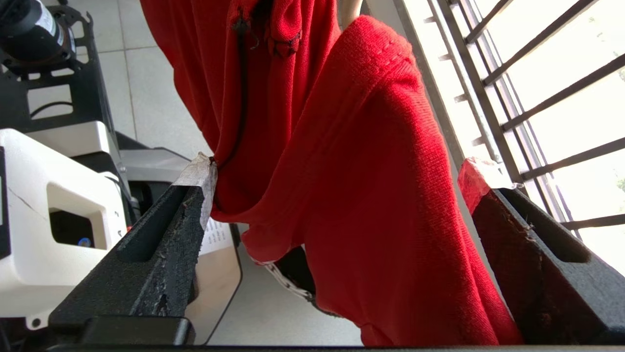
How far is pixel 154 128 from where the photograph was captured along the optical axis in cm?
99.2

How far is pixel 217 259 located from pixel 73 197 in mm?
354

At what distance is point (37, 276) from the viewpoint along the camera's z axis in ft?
0.865

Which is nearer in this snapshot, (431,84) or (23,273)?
(23,273)

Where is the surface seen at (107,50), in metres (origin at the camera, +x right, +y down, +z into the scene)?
(-0.676, -0.413, 1.042)

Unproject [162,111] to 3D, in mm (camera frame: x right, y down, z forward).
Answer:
(-477, -205, 1012)

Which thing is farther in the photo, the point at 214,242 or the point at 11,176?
the point at 214,242

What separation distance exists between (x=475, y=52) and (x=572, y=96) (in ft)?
0.890

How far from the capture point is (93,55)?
537 mm

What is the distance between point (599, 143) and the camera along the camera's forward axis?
61.0 centimetres

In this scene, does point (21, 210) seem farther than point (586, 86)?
No

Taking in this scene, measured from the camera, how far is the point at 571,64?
0.641m

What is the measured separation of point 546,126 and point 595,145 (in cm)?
11.4

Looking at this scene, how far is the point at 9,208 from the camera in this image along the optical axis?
0.253 meters

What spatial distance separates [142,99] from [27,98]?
522 millimetres

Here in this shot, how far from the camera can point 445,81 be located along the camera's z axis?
861 mm

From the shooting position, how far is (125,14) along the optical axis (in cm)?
108.9

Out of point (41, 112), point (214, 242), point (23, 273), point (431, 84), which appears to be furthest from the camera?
point (431, 84)

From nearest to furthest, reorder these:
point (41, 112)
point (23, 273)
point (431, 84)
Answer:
point (23, 273) → point (41, 112) → point (431, 84)

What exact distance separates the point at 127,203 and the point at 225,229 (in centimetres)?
23.2

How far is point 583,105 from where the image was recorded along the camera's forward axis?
63.3 cm

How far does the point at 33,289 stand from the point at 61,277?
0.025 metres

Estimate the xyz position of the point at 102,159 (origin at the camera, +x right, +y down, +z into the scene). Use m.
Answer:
(-0.326, -0.025, 0.490)
